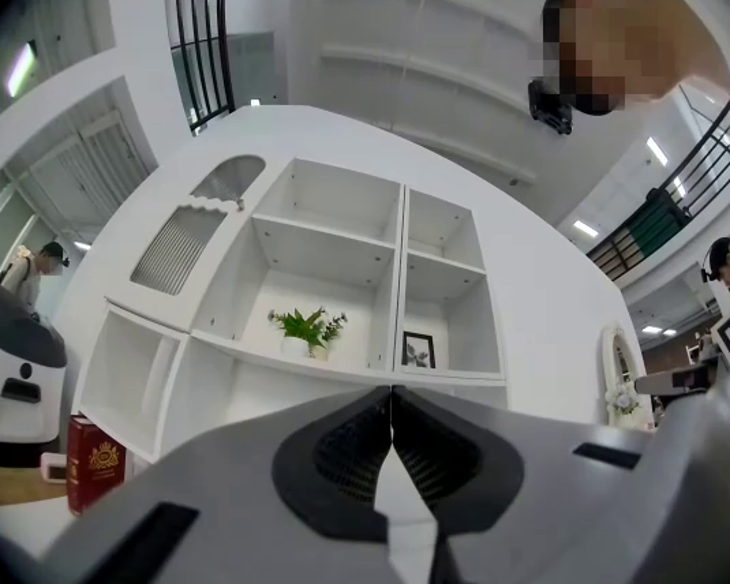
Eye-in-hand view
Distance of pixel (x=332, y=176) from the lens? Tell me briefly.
Close to 26.8 inches.
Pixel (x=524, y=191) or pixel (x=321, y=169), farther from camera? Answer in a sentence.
I'd go with pixel (x=524, y=191).
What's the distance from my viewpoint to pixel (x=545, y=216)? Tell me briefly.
146.7 inches, roughly.
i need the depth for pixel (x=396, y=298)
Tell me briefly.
About 17.9 inches from the camera.
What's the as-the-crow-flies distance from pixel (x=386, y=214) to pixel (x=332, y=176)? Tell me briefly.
Approximately 10.1 inches.
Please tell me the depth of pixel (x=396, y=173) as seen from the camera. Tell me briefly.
Depth: 46.1 inches.
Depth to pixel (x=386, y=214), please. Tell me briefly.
31.3 inches, roughly.
